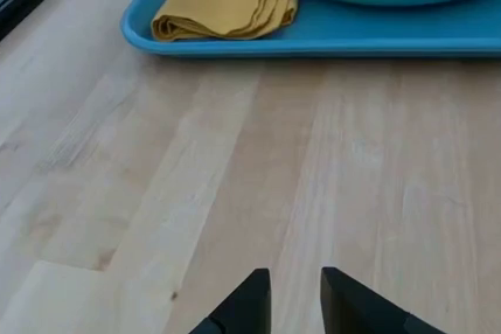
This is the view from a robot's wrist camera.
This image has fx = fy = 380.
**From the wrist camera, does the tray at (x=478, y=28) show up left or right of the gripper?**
right

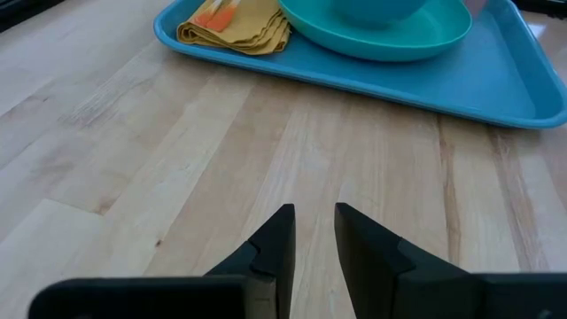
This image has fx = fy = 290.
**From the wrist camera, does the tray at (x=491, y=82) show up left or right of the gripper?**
right

